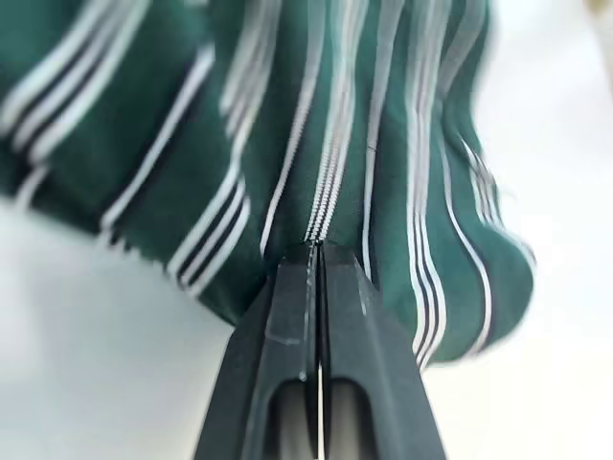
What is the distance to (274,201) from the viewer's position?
0.086 meters

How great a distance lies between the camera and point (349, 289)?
0.211 feet

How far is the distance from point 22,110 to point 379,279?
0.126 m

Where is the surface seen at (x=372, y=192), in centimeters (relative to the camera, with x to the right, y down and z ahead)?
(2.3, -1.8, 10.5)

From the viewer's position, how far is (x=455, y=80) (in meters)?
0.157

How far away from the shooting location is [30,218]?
9.5 centimetres

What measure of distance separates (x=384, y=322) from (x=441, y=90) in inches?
5.51

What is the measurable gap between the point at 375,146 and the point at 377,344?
7.7 cm

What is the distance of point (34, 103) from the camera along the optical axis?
88 millimetres

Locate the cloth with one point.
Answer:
[363, 125]

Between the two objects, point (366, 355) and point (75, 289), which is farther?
point (75, 289)

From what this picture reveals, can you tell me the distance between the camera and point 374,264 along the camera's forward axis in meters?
0.102

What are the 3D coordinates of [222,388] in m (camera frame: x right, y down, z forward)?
(-0.016, 0.027, 0.054)

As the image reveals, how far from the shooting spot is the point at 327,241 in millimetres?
89

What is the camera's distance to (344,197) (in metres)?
0.098

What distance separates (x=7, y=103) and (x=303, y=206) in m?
0.096

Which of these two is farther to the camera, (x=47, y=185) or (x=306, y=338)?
(x=47, y=185)
